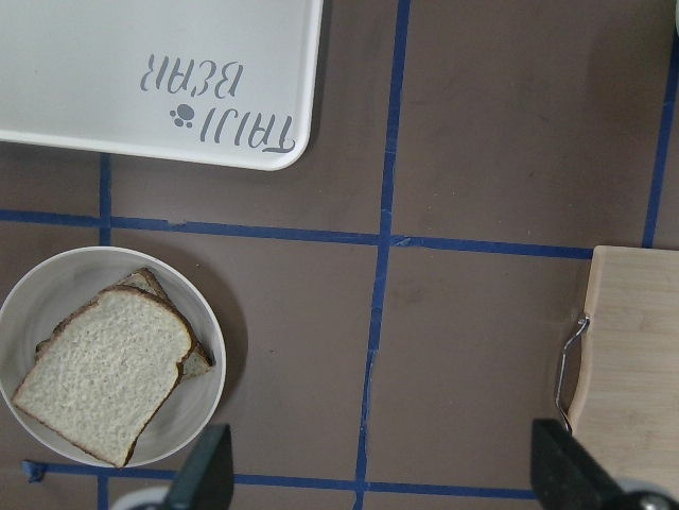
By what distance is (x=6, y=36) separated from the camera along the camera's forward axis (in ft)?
1.316

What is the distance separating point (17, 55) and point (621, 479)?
0.649 metres

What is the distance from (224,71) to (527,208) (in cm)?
28.5

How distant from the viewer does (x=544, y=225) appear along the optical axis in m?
0.436

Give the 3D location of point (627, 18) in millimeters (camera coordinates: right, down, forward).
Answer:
(240, -198, 411)

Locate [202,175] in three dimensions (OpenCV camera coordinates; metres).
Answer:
(-0.120, -0.068, 0.425)

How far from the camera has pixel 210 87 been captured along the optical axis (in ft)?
1.350

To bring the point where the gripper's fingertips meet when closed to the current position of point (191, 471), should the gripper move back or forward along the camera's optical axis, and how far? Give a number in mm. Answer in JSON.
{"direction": "back", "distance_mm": 41}

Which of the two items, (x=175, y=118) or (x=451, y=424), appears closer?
(x=175, y=118)

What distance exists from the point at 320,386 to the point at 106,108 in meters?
0.304

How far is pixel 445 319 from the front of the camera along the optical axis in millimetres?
447

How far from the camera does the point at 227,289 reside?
1.450 ft

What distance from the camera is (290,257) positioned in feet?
1.434

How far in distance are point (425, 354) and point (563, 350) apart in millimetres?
126

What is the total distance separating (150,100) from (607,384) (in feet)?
1.538

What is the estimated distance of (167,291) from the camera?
1.443ft

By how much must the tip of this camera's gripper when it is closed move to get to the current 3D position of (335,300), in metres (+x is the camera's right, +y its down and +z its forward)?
(-0.017, -0.017, 0.283)

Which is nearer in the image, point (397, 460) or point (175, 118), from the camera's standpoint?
point (175, 118)

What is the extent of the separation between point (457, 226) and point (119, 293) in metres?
0.293

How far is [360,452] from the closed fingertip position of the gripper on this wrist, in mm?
331

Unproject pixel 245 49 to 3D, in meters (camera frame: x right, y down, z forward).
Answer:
(-0.079, -0.170, 0.408)

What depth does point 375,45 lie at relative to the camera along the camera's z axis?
411 mm

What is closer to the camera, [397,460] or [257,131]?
[257,131]

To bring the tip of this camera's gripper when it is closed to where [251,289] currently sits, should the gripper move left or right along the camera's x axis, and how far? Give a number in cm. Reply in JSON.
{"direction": "left", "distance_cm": 9.2}

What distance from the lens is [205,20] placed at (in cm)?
40.3
